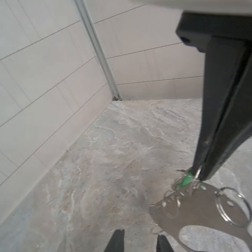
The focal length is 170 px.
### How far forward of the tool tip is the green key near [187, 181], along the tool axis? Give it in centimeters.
3.2 cm

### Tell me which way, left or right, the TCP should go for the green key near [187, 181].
Right

